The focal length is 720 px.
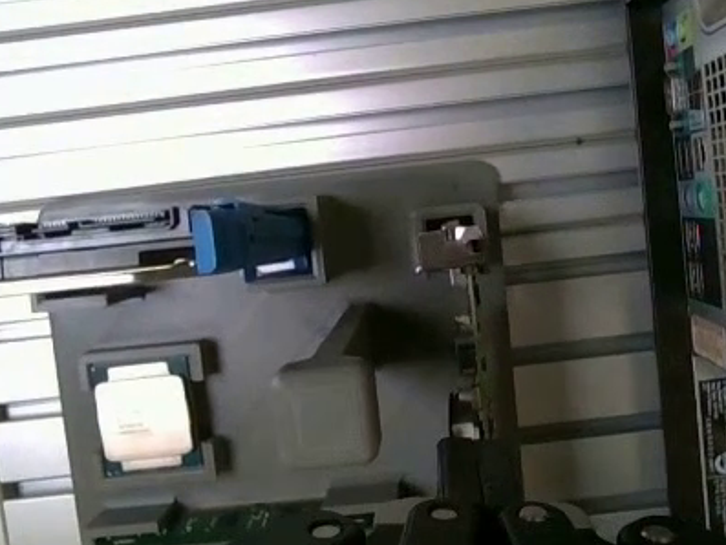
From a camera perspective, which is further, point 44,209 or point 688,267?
point 44,209

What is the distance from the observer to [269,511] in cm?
34.7

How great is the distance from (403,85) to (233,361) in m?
0.155

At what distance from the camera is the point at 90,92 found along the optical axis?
0.357 meters

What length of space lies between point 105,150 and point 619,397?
27.7cm

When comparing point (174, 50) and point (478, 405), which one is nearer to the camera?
point (478, 405)

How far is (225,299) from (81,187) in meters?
0.091

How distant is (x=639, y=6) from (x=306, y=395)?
23.3cm

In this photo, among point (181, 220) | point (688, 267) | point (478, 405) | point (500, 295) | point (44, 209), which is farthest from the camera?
point (44, 209)

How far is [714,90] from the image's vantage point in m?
0.265

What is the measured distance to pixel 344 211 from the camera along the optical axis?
1.120ft

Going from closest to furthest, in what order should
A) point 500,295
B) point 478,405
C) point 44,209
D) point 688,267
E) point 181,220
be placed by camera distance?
point 181,220 < point 478,405 < point 688,267 < point 500,295 < point 44,209

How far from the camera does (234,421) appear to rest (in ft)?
1.155

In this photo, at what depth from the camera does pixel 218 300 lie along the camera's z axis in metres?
0.349

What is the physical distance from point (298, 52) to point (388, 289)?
12.1 cm

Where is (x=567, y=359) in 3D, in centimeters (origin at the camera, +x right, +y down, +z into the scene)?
(10.0, 4.2, 34.4)

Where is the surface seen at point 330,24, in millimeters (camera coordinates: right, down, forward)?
(-15, -118, 342)

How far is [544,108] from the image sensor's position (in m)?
0.335

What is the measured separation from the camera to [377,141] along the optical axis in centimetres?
34.4

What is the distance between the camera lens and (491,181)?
1.097 ft

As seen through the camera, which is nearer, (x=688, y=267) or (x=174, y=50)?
(x=688, y=267)

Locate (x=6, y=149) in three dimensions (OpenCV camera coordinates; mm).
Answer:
(-174, -61, 364)

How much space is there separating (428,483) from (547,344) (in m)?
0.088
